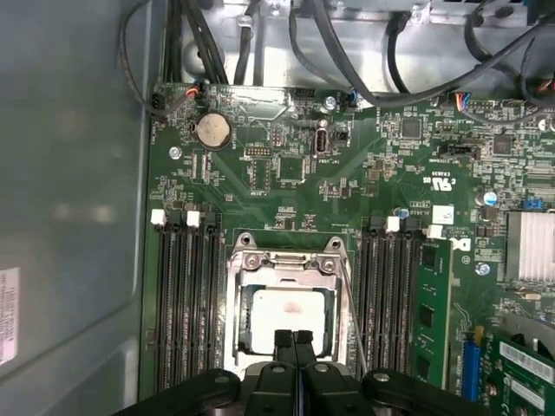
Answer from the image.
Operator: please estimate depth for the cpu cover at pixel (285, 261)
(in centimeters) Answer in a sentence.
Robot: From the lens, the cpu cover at pixel (285, 261) is about 20.7 centimeters away.
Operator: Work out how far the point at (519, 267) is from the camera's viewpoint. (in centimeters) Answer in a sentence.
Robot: The camera sees the point at (519, 267) at a depth of 20.2 centimeters.
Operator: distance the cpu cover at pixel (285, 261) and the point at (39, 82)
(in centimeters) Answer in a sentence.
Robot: In the real scene, the cpu cover at pixel (285, 261) and the point at (39, 82) are separated by 14.6 centimeters, point to point.
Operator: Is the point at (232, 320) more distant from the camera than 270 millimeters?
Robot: no
